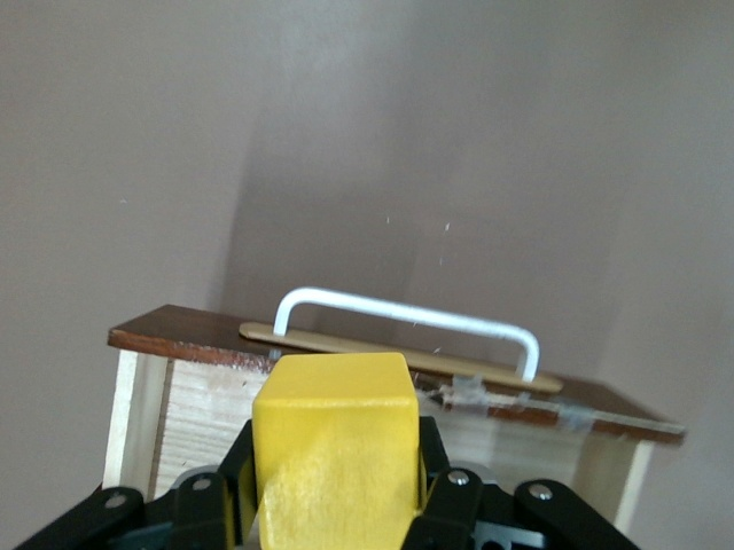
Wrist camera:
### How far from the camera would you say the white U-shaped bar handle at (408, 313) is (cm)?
about 27 centimeters

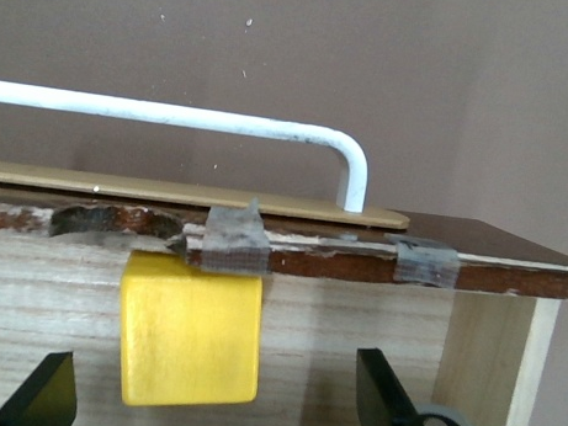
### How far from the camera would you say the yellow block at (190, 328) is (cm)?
about 16 centimeters

